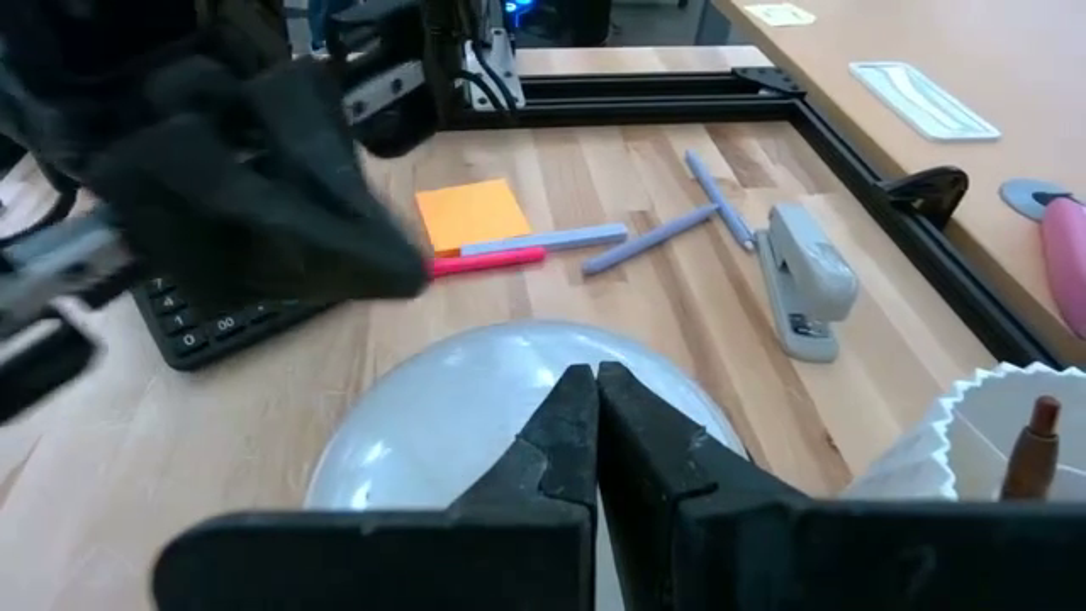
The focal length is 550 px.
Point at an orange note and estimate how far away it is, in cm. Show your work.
Position in the image: (472, 213)
Endpoints: (426, 227), (515, 200)
Apparent size = √((515 - 426)² + (227 - 200)²) = 93 px
Physical size ≈ 6.1 cm
Depth = focal length × physical size / apparent size = 550 × 6.1 / 93 = 36.1 cm
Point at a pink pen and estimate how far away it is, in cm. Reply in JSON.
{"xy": [526, 255], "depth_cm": 33.3}
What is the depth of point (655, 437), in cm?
7.4
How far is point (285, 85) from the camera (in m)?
0.136
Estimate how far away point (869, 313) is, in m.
0.322
